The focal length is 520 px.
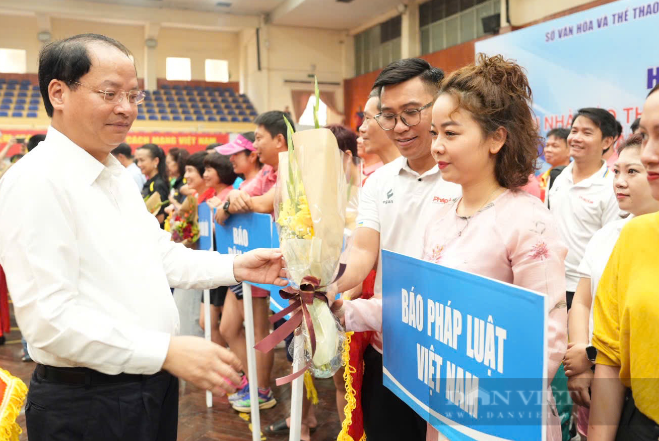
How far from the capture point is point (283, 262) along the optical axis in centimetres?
152

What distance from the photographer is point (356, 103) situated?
15820 millimetres

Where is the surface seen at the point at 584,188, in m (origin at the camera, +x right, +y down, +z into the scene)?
(1.49, -0.19, 3.02)

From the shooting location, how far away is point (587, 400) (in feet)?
4.37

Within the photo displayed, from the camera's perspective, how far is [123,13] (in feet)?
47.8

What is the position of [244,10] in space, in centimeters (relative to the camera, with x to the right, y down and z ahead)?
(-252, -623, 1520)

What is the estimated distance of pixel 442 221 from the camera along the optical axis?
1.36 meters

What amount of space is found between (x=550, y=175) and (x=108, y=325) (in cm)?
391

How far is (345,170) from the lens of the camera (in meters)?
1.34

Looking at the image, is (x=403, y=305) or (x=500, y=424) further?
(x=403, y=305)

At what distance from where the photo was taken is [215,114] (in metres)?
16.2

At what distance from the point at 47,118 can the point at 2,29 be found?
15.5 feet

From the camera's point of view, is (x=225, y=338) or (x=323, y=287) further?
(x=225, y=338)

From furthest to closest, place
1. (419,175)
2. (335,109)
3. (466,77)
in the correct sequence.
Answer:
(335,109), (419,175), (466,77)

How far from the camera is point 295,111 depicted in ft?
54.4

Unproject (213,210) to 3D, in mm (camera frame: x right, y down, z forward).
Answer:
(-685, -62, 3058)

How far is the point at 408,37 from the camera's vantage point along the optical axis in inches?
495

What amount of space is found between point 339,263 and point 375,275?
0.52 meters

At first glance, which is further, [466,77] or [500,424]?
[466,77]

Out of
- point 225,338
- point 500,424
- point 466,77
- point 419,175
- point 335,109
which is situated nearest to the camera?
point 500,424

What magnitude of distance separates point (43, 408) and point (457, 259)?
1.09 m

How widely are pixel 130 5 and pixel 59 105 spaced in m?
15.4

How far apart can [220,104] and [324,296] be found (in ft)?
53.9
